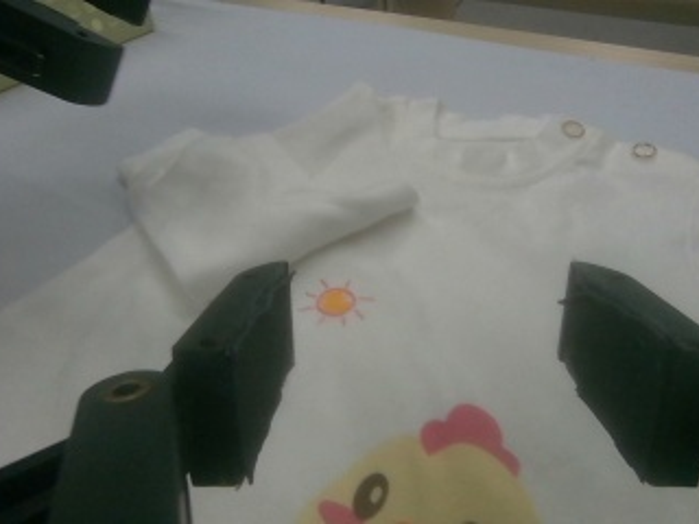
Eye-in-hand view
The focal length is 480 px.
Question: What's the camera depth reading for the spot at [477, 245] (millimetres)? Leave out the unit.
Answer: 212

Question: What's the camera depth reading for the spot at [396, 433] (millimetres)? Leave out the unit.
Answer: 152

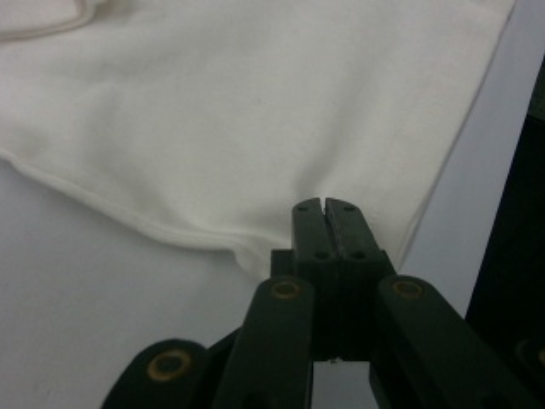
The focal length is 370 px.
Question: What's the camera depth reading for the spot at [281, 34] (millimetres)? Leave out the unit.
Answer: 131

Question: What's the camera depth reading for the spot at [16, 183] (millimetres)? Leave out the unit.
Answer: 104

